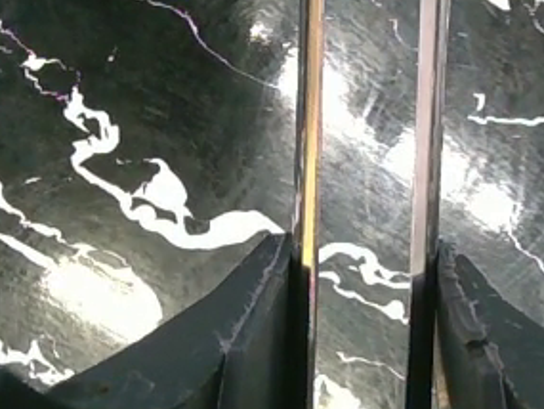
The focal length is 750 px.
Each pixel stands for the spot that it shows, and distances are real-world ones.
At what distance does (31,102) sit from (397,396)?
175mm

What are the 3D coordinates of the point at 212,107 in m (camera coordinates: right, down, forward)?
(-0.020, -0.034, 0.262)

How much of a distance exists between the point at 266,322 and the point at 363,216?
0.568 ft

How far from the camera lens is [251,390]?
10.0 cm

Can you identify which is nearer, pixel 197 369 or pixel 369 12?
pixel 197 369

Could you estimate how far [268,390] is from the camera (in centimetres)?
11.6

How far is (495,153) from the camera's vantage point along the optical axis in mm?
276

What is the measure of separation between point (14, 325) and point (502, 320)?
0.216 m

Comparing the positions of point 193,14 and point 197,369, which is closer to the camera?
point 197,369

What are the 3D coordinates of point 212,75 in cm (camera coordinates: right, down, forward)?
(-2.0, -4.5, 26.0)

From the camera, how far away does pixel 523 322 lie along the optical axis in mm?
96

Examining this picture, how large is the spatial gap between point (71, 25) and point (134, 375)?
194 millimetres

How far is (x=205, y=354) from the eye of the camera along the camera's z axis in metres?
0.089

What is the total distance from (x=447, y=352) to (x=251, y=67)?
16.5cm

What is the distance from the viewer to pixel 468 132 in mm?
273

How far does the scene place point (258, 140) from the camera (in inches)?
10.50

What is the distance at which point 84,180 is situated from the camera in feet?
0.869

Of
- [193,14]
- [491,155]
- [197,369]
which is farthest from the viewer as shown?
[491,155]

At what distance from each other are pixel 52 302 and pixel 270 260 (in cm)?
16.8

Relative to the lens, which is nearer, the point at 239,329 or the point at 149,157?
the point at 239,329

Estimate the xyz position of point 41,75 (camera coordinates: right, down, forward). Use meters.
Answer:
(-0.075, -0.043, 0.255)

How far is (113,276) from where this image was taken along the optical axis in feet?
0.900

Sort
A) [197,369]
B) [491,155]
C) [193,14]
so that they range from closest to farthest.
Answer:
[197,369] → [193,14] → [491,155]
